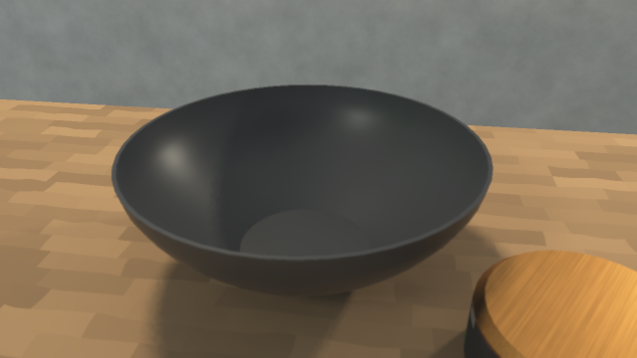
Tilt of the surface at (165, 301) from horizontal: 0°
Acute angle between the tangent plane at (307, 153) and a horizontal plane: 43°
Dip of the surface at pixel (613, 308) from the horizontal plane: 0°
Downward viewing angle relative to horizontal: 30°
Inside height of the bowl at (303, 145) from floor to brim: 0.06 m
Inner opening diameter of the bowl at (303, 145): 0.18 m
